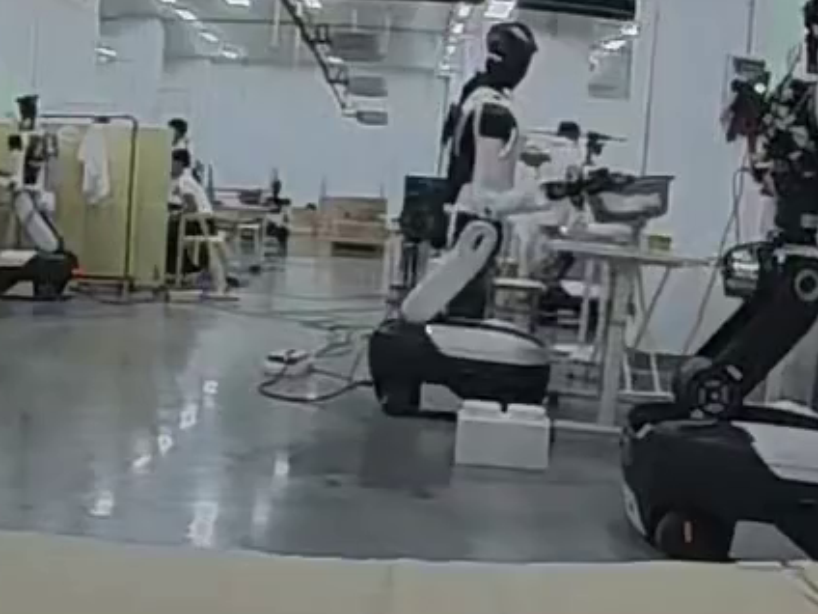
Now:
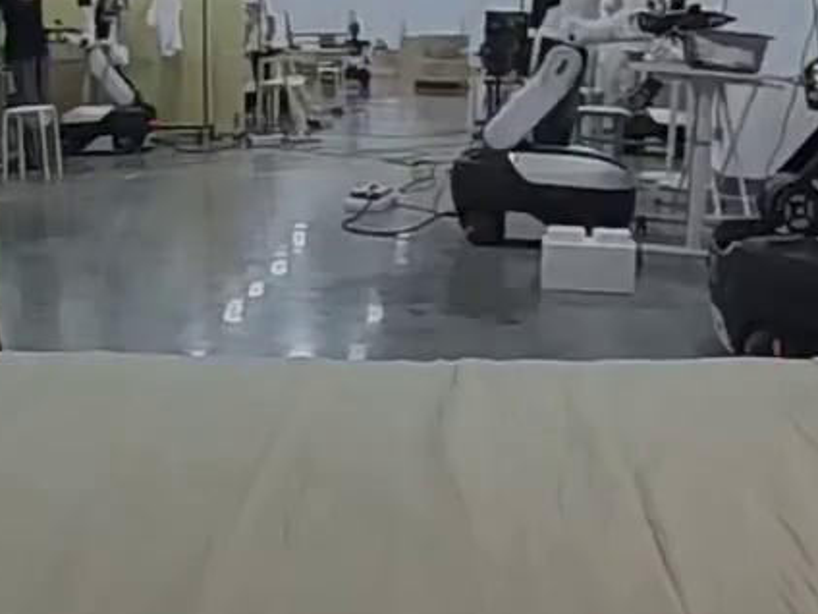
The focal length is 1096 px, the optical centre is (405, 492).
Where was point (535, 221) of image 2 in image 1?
[450, 393]
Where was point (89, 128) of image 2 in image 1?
[12, 272]
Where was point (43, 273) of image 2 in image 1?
out of view
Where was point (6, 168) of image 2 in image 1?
out of view
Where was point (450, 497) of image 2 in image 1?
out of view
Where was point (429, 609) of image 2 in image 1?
out of view
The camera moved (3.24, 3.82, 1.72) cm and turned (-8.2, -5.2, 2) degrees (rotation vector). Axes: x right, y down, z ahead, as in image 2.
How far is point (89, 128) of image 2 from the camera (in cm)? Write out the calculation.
Same point in image 1: (12, 272)
Lens distortion: too large to triangulate
Depth: about 680.3 cm
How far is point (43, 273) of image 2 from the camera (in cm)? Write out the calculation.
Same point in image 1: out of view, so can't triangulate
Depth: about 403.7 cm
